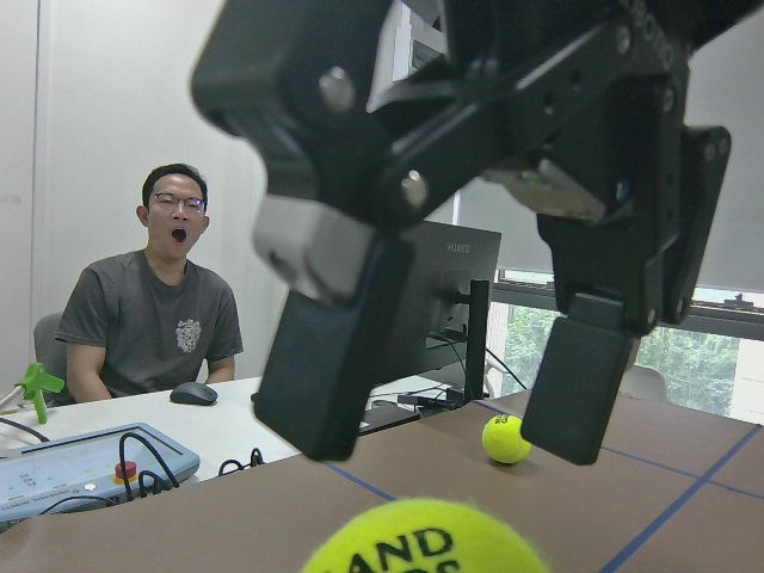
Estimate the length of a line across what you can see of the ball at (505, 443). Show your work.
Real span ≈ 6.5 cm
Endpoints: (495, 417), (513, 462)
Span in pixels = √((513 − 495)² + (462 − 417)²) = 48 px
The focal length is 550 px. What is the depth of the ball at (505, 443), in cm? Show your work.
Depth = focal length × real span ÷ span in pixels = 550 × 6.5 ÷ 48 = 74.5 cm
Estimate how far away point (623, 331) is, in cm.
15.8
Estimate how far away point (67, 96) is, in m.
2.057
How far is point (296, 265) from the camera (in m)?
0.093
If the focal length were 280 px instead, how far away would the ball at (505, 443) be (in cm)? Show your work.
Depth = focal length × real span ÷ span in pixels = 280 × 6.5 ÷ 48 = 37.9 cm
